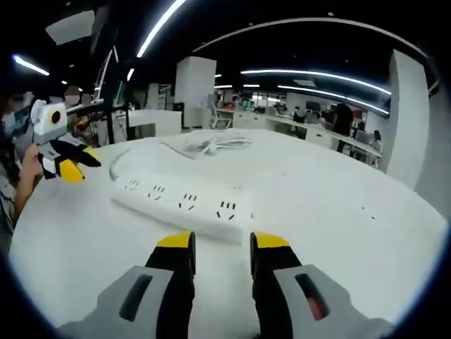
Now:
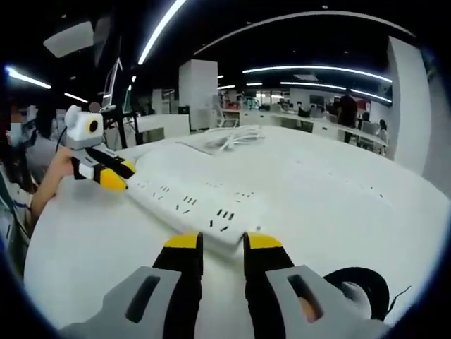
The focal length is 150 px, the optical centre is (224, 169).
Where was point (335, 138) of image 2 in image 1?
[328, 146]
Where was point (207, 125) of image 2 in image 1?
[200, 123]
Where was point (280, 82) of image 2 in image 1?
[277, 86]
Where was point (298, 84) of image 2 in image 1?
[295, 89]
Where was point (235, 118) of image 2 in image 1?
[229, 118]
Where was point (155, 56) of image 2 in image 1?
[154, 51]
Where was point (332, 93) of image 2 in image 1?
[330, 100]
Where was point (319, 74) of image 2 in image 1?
[318, 81]
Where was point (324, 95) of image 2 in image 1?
[321, 102]
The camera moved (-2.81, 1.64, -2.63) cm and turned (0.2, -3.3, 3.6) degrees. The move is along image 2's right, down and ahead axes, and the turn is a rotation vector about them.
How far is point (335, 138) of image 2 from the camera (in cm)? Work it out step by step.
In image 1: (328, 146)
Lens distortion: too large to triangulate
Estimated depth ≈ 163.6 cm
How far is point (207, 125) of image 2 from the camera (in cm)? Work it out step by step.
In image 1: (200, 123)
Lens distortion: small
Corrected for the turn = (200, 123) rotated by (-0.2, 3.3, -3.6) degrees = (206, 125)
Disparity in x = 206 − 207 = -1 px, too small to triangulate
Estimated depth ≈ 439.2 cm
